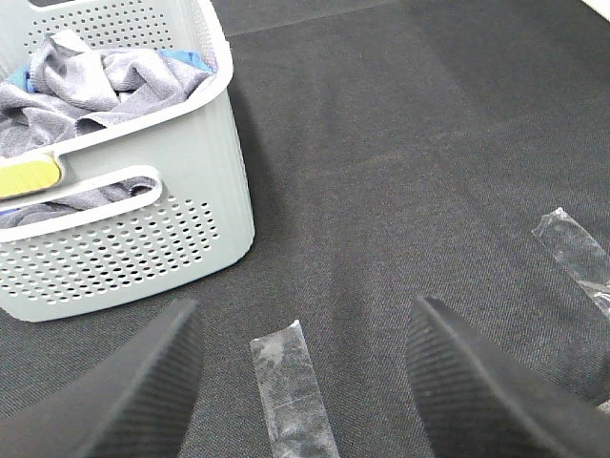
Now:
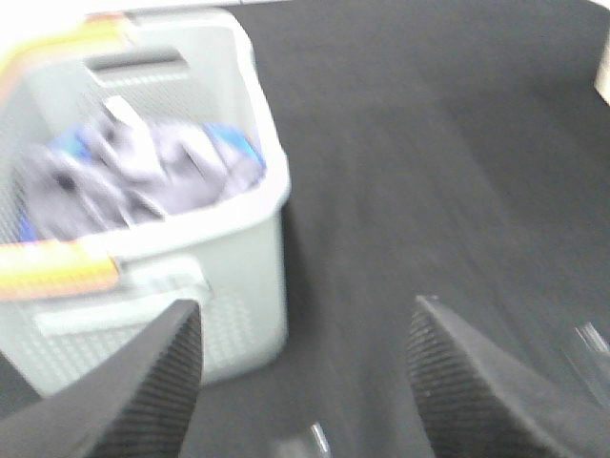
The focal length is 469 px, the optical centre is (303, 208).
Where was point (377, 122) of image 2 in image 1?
[340, 34]
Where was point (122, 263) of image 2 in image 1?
[60, 156]
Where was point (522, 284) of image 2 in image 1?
[489, 173]
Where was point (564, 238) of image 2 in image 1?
[530, 125]
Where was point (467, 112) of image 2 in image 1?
[431, 15]
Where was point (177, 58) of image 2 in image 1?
out of view
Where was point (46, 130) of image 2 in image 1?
out of view
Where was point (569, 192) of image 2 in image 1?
[535, 82]
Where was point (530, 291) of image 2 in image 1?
[497, 178]
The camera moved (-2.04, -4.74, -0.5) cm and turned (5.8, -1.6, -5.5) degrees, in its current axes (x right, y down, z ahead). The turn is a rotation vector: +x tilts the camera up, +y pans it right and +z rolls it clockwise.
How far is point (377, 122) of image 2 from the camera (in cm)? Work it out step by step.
In image 1: (340, 34)
Lens distortion: small
Corrected for the turn = (340, 34) rotated by (-5.8, 1.6, 5.5) degrees = (366, 91)
Shift in y = 91 - 122 = -31 px
Pixels from centre = 91 - 208 = -117 px
Depth = (focal length * move down - pixels from centre * move ahead) / shift = (469 * (-4.74) - (-117) * (-0.5)) / (-31) = (-2223.06 - 58.5) / (-31) = -2281.56 / (-31) = 73.6 cm
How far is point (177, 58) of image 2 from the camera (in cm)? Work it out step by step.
In image 1: out of view, so can't triangulate
Depth by eye ≈ 58.4 cm
